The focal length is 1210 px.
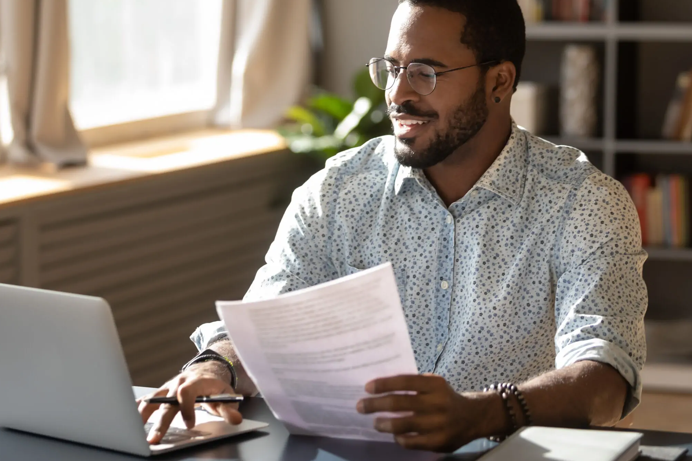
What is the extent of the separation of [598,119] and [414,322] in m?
2.45

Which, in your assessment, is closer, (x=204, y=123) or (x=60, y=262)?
(x=60, y=262)

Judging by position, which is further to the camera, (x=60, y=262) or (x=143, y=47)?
(x=143, y=47)

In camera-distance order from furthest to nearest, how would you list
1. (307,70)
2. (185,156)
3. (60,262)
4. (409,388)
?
1. (307,70)
2. (185,156)
3. (60,262)
4. (409,388)

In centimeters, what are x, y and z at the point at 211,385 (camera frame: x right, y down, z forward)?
(-18, 21, 164)

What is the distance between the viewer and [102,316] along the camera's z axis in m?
1.37

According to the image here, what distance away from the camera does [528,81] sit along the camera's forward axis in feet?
14.6

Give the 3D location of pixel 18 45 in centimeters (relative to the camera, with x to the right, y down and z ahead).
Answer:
(-92, -52, 337)

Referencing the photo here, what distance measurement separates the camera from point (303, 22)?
4599 mm

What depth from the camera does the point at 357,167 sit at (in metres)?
2.07

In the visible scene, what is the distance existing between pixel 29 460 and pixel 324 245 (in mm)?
722

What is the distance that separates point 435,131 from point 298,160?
2.45m

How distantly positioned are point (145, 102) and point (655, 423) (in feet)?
6.74

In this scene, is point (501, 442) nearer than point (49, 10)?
Yes

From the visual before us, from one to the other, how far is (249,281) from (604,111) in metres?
1.37

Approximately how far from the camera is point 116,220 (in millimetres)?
3466

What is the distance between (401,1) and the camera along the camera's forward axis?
1.96 meters

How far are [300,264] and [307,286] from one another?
0.13ft

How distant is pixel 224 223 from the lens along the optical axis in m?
3.98

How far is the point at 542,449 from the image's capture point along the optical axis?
1382mm

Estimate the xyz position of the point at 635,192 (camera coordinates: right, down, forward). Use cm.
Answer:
(98, -13, 415)

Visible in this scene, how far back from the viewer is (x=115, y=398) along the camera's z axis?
1.42 meters

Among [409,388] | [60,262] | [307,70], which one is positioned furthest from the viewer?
[307,70]
